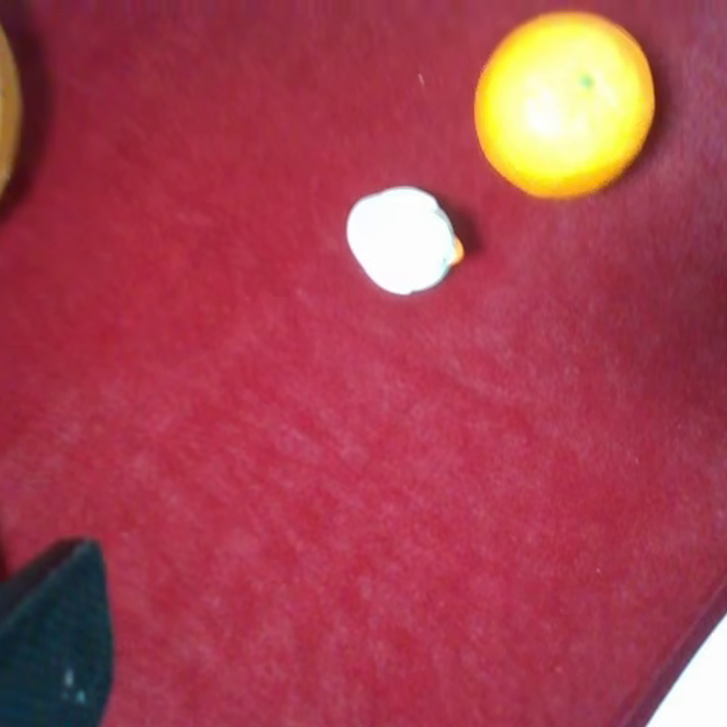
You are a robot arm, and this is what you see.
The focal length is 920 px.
### What translation of the gripper, in its own frame, lands the fingertips on the orange at pixel [564, 97]? Measure in cm. Positive means left and down and forward.
[-6.3, -3.1, 28.1]

